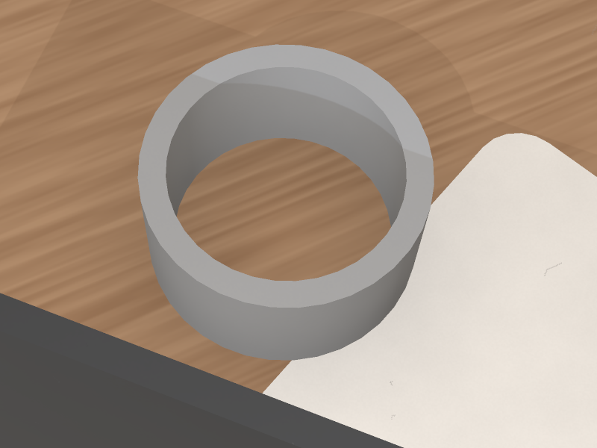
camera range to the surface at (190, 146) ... 17.0 in.
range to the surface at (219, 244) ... 17.5 in.
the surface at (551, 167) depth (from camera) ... 18.1 in.
